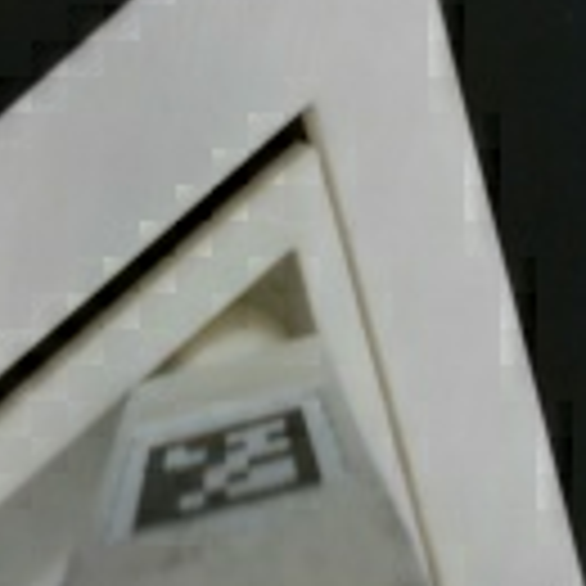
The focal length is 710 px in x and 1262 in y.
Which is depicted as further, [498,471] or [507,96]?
[507,96]

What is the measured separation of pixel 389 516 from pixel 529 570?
5.8cm

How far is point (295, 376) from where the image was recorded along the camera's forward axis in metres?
0.102

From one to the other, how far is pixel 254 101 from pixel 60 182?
0.099 feet

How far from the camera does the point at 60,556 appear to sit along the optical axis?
13.6 cm

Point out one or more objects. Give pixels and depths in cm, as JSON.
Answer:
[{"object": "leg", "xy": [227, 502], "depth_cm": 7.4}]

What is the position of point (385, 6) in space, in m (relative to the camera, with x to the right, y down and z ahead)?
(0.013, -0.024, 0.107)

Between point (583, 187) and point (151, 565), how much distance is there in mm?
104

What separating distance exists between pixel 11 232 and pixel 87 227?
0.012 metres

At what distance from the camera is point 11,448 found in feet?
0.354

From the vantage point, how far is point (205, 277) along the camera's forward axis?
4.28 inches

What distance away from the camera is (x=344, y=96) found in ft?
0.353

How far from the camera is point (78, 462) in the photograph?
135mm

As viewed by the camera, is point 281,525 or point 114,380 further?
point 114,380

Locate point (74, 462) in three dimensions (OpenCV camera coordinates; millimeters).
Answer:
(-42, 19, 135)

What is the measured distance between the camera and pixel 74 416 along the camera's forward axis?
109mm

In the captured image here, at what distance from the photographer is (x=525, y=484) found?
11.5 cm

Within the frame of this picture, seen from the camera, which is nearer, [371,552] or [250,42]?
[371,552]
